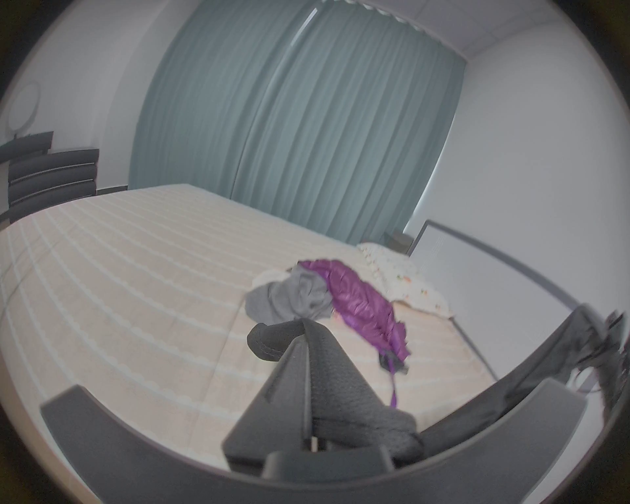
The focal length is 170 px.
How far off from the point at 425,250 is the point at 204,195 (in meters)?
1.664

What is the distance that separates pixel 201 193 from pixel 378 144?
4.855 feet

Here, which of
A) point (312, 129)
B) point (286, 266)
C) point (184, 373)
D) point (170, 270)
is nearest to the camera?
point (184, 373)

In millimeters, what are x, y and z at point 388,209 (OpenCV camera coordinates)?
(714, -413, 1545)

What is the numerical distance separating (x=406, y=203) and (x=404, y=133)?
0.664m

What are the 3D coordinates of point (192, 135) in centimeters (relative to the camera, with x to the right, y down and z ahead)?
(-120.1, -115.1, 123.3)

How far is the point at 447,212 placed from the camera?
105.7cm

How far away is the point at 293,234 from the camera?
102.3 cm

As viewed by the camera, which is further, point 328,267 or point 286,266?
point 286,266

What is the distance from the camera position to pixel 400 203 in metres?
1.526

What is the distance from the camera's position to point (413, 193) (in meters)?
1.449

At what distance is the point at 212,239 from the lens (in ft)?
1.946

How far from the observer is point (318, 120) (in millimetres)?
1219

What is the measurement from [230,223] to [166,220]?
306 mm

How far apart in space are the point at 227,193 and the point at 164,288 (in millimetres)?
1397

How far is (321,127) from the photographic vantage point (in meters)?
1.248

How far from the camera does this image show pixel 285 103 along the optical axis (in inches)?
45.61

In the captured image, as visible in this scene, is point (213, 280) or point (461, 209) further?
point (461, 209)

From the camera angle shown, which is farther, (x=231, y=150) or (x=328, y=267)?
(x=231, y=150)

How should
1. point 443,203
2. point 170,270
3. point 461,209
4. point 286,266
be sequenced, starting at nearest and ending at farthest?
point 170,270
point 286,266
point 461,209
point 443,203

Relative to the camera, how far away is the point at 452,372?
399 mm

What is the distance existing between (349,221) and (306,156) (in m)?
0.705

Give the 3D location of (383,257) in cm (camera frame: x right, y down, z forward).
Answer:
(42.4, 3.3, 100.6)
